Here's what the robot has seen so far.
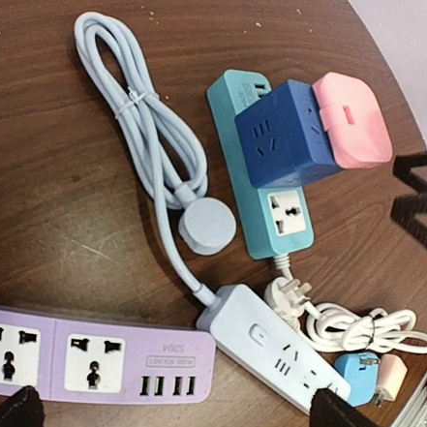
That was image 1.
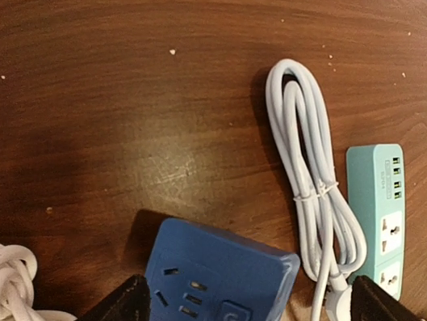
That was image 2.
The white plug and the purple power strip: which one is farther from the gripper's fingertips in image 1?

white plug

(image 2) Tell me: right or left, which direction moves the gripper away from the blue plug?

right

